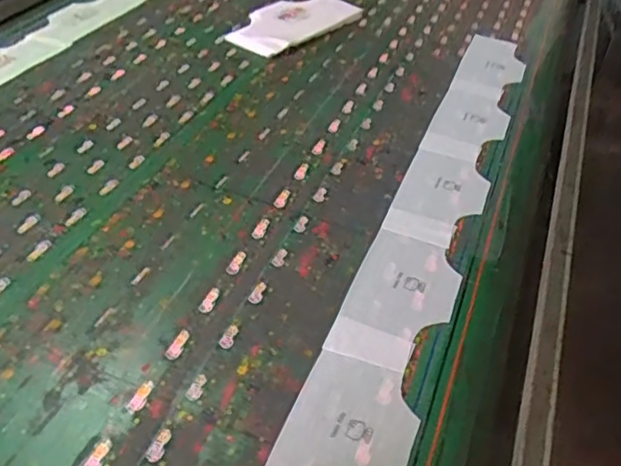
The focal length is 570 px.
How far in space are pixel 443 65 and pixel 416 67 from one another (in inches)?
2.31

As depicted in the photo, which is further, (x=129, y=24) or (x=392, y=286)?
(x=129, y=24)

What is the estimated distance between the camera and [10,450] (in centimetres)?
59.7

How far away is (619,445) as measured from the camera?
1821 mm

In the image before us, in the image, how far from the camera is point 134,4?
4.370 feet

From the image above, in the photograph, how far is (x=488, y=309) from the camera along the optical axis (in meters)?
0.747

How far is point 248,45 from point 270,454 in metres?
0.877

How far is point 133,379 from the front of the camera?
0.658 meters

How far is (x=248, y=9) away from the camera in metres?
1.315

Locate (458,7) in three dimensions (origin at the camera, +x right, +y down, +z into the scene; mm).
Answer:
(358, -544, 1377)

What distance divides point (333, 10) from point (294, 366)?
3.062 ft

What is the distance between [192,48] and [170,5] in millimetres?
200

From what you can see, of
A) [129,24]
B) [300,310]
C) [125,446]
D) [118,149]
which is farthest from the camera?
[129,24]

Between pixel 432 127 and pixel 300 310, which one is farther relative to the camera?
pixel 432 127

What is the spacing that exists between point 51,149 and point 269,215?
0.387 metres

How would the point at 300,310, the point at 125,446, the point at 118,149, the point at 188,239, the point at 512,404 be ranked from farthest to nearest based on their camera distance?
the point at 118,149 > the point at 188,239 > the point at 300,310 > the point at 512,404 > the point at 125,446

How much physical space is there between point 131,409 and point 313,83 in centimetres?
72.2

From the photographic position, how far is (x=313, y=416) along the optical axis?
62.8cm

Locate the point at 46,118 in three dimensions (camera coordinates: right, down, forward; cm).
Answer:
(-45.5, -19.8, 102.0)

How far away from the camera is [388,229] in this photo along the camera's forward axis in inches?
32.89

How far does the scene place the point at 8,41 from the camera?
1189mm

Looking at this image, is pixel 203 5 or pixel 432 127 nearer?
pixel 432 127

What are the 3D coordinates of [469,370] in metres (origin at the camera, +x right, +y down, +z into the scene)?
(0.195, 0.169, 0.685)
